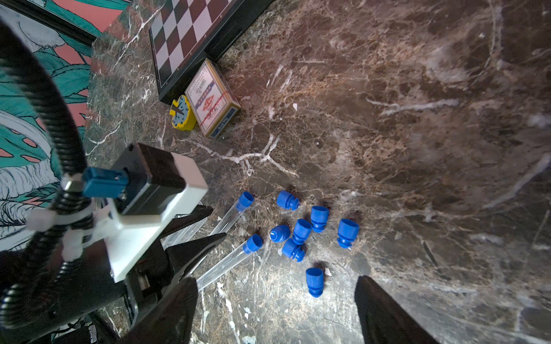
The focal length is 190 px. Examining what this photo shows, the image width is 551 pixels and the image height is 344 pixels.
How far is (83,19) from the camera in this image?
58.2cm

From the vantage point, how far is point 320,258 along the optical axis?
183 mm

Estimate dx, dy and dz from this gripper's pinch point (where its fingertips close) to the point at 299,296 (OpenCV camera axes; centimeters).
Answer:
(2.5, 6.0, 9.6)

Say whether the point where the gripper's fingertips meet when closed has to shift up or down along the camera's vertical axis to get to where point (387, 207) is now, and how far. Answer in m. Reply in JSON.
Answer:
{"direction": "up", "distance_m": 0.027}

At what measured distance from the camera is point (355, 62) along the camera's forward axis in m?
0.18

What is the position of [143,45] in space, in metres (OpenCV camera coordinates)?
(-0.282, -0.268, 0.421)

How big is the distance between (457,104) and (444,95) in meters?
0.01

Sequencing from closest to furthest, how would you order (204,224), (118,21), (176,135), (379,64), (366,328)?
(366,328) → (379,64) → (204,224) → (176,135) → (118,21)

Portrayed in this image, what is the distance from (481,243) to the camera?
0.414ft

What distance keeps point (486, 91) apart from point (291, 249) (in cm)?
18.2

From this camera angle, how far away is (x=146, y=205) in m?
0.11

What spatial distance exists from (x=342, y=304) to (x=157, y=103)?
419 mm

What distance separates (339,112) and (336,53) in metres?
0.06

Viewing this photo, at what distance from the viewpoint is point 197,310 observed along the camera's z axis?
27.0cm

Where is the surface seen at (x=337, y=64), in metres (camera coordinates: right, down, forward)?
(0.063, -0.101, 0.186)

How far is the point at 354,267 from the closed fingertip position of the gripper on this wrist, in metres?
0.10

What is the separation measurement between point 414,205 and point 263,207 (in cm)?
14.1

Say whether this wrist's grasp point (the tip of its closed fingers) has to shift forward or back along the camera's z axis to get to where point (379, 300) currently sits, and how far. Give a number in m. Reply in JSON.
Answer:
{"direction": "back", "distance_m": 0.020}

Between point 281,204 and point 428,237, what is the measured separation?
11.8cm

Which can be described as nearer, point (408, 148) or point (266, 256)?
point (408, 148)

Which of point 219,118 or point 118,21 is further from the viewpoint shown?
point 118,21

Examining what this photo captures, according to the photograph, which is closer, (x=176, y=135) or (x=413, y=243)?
(x=413, y=243)

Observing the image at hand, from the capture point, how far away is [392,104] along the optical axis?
0.16m

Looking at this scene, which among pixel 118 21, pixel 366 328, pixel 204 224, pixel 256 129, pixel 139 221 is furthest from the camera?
pixel 118 21

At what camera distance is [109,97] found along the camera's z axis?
0.51 metres

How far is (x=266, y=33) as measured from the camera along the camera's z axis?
23.8 centimetres

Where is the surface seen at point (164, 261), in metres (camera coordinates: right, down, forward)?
(-0.091, 0.066, 0.162)
